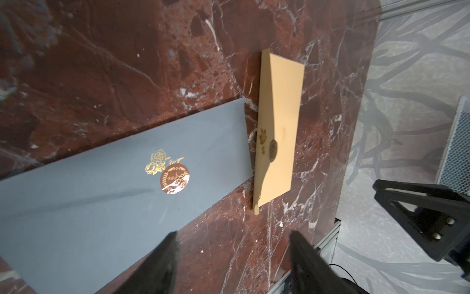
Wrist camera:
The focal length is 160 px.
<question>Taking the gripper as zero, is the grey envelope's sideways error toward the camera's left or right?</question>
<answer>left</answer>
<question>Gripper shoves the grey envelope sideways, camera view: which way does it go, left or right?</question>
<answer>left</answer>
